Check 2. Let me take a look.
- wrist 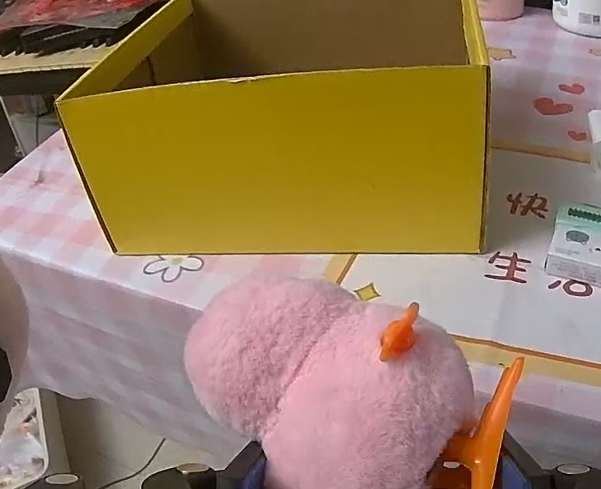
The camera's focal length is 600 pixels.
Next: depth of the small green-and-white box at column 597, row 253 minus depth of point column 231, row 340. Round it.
0.18 m

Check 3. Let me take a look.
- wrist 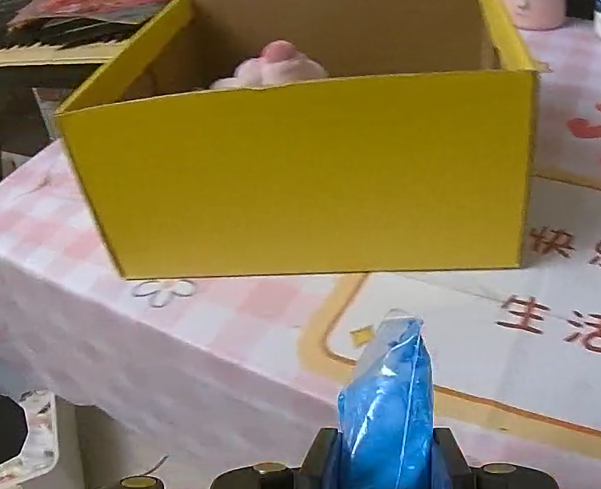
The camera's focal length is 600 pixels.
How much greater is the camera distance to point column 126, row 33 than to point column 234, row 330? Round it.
0.42 m

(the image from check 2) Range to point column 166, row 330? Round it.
0.38 m

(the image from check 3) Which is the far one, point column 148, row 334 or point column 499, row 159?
point column 148, row 334

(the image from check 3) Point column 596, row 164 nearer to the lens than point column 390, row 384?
no

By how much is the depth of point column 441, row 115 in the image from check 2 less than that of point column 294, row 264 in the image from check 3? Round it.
0.05 m

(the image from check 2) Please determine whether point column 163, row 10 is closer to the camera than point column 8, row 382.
no

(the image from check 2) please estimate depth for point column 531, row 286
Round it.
0.32 m

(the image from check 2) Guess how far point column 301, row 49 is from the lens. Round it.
0.51 m

